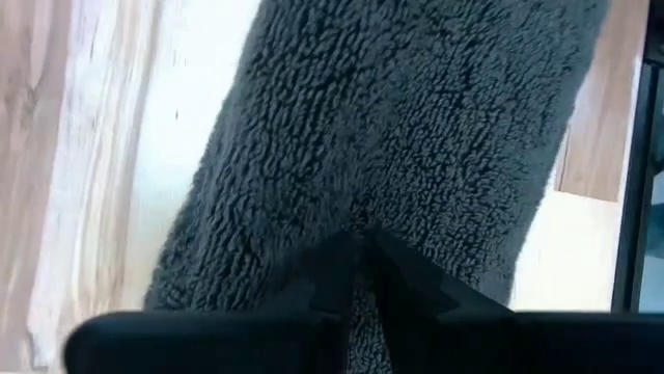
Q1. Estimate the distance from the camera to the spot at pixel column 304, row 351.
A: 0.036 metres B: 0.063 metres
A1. A

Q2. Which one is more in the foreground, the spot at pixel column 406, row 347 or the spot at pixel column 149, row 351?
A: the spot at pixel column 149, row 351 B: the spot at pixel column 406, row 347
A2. A

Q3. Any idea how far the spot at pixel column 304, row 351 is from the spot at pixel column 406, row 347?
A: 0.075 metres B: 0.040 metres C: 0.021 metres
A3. B

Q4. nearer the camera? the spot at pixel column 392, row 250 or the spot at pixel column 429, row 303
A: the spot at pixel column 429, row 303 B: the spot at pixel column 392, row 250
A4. A

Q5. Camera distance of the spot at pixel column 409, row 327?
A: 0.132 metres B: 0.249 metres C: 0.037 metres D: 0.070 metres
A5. D

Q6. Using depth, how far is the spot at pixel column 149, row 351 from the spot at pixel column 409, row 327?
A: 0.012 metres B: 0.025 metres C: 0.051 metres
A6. C

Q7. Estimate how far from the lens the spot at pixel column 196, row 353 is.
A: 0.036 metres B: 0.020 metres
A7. A

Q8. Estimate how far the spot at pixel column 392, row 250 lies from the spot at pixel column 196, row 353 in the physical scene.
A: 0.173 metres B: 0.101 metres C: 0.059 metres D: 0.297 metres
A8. C

